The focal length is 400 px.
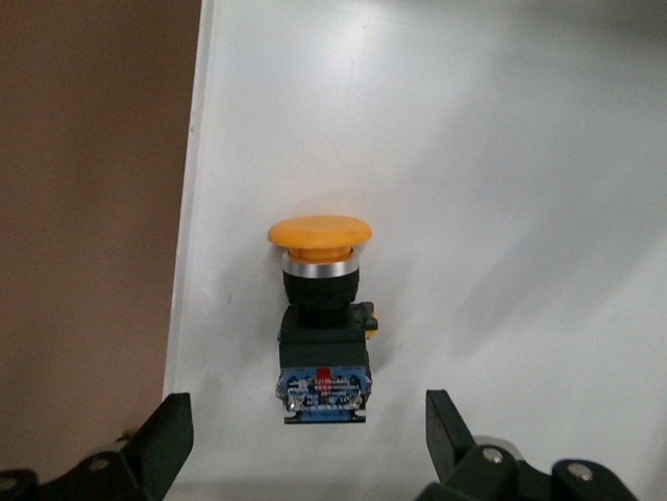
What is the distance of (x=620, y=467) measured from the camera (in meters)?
0.193

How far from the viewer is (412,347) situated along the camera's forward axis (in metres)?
0.182

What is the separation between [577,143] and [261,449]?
0.198m

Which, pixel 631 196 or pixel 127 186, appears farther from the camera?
pixel 127 186

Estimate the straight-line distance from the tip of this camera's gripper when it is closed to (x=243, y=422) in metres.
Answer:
0.049

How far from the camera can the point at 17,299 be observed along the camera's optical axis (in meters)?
0.404

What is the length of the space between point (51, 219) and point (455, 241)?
38.9cm

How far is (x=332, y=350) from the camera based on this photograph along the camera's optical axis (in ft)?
0.491

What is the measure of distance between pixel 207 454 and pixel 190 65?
12.37 inches

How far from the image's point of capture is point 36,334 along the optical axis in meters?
0.413

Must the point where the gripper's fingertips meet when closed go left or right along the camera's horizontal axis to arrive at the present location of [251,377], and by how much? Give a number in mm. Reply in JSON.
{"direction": "left", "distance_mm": 28}

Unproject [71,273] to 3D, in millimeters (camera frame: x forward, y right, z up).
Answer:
(397, -263, -22)

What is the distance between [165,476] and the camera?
12.5cm

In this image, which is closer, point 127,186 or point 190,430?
point 190,430

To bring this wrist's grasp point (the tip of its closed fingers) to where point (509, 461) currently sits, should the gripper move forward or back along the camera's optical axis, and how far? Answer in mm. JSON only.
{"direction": "back", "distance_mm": 62}

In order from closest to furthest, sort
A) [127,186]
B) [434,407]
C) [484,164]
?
[434,407] → [484,164] → [127,186]

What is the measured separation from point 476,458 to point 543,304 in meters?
0.097

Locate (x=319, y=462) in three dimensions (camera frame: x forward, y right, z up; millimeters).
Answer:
(197, -8, -103)

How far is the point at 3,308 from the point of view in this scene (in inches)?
16.00

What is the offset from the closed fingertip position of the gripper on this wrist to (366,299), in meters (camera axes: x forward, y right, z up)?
(0.014, 0.024, 0.039)

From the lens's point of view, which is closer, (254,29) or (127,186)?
(254,29)

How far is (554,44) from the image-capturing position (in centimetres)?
15.5

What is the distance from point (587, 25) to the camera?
153 mm

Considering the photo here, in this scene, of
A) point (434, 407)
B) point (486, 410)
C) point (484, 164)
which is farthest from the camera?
point (486, 410)

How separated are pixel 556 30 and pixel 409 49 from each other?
0.057m

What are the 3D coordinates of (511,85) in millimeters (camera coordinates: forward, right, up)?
(159, 70, 66)
